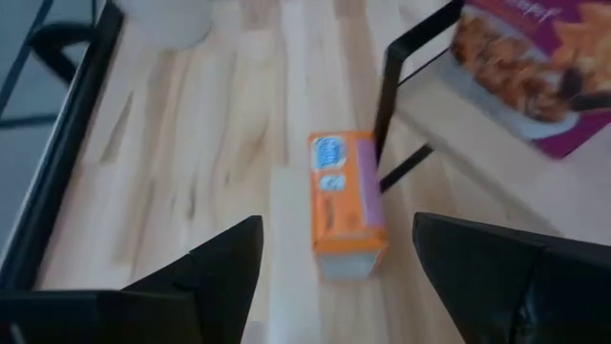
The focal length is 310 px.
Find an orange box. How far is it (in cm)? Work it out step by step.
Pixel: (348, 229)
Opposite edges: (313, 206), (380, 204)
Apparent span = √((380 - 313)² + (206 - 204)²) = 67 px
Actual span ≈ 3.7 cm
Depth = focal length × actual span / apparent span = 310 × 3.7 / 67 = 17.1 cm
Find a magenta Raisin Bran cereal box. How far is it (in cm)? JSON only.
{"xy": [531, 48], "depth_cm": 12.8}
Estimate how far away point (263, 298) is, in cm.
26.4
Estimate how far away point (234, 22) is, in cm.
44.1
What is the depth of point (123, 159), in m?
0.345
